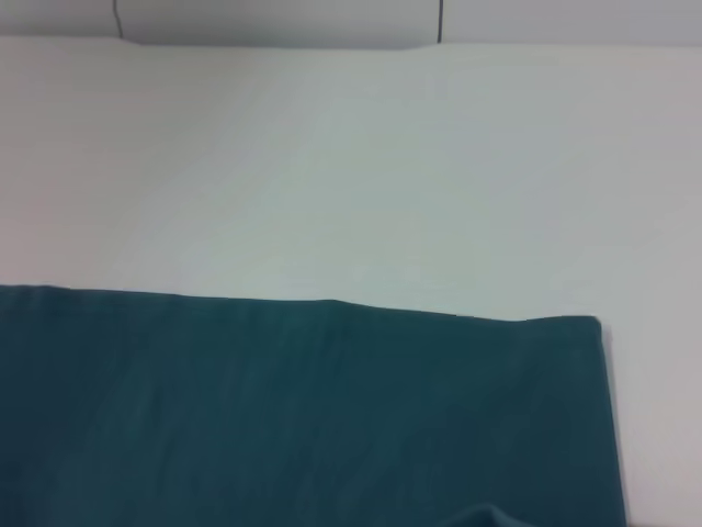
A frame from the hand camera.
depth of point (287, 34): 31.4 inches
straight-line distance point (384, 135) to the blue shirt at (295, 417): 13.0 inches
the blue shirt at (295, 417) distance from viewpoint: 13.8 inches
closer one (point (133, 445), point (384, 135)): point (133, 445)
distance from point (426, 339) to point (679, 461): 5.6 inches
line length point (134, 447) to point (228, 187): 10.3 inches
closer to camera (point (228, 187) vs point (134, 447)): point (134, 447)
